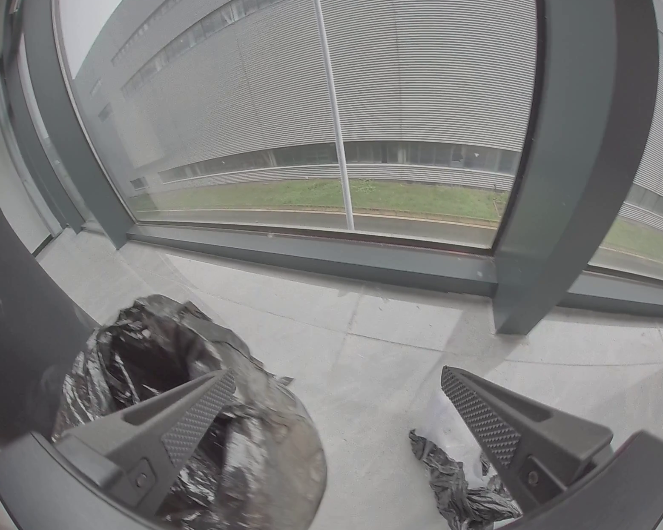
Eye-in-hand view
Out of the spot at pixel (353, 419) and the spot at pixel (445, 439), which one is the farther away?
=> the spot at pixel (353, 419)
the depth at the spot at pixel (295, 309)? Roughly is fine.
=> 17 in
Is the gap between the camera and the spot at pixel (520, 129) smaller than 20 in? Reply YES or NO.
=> YES
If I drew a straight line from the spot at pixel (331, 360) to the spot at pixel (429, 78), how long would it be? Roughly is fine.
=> 18 in
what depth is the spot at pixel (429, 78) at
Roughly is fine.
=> 9 in
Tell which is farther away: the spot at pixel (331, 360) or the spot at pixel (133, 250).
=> the spot at pixel (133, 250)
